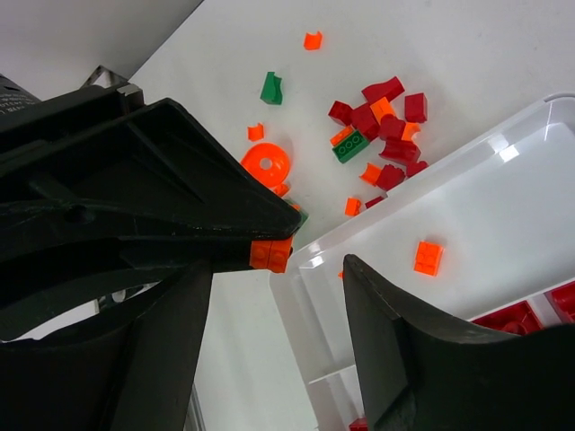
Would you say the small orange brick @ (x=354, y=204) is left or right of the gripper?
Right.
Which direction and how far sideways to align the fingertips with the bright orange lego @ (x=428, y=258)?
11.3 centimetres right.
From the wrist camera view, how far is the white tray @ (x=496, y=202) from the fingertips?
19.9 centimetres.
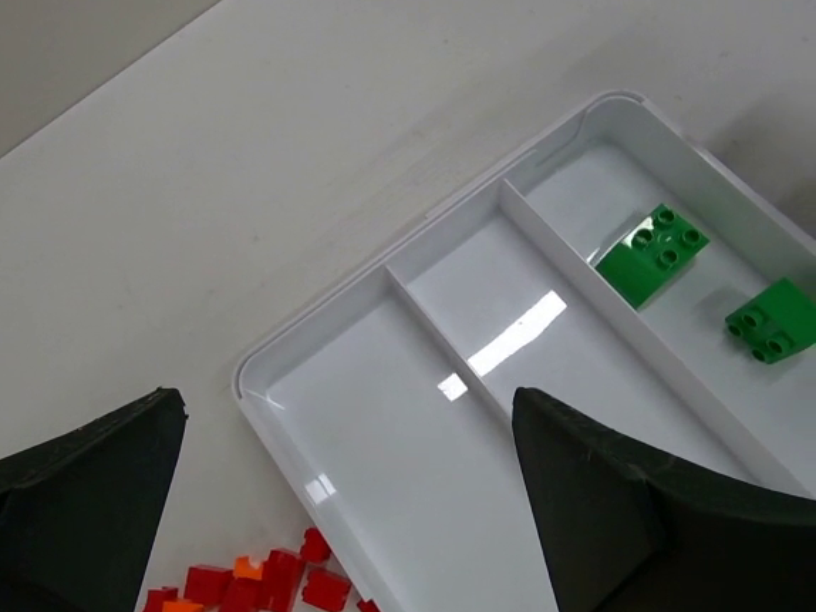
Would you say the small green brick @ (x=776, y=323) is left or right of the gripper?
Right.
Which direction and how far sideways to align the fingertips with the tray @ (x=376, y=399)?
1.2 centimetres right.
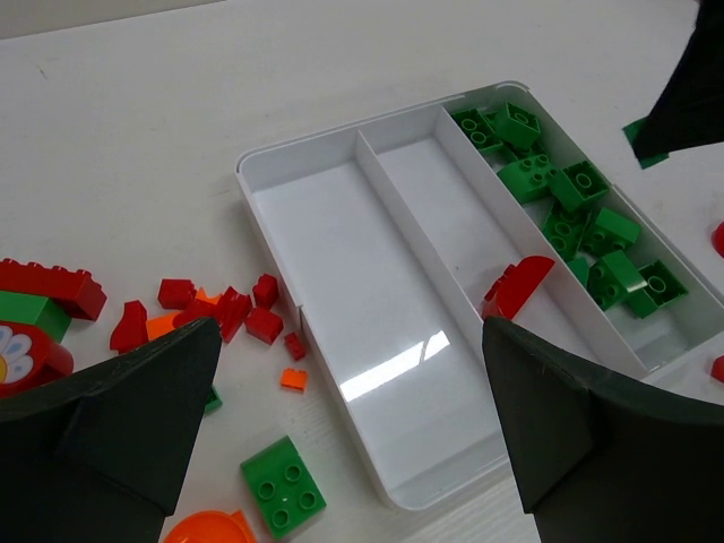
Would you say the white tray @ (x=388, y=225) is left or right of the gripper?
Right.
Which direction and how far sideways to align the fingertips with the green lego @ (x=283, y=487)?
3.9 centimetres left.
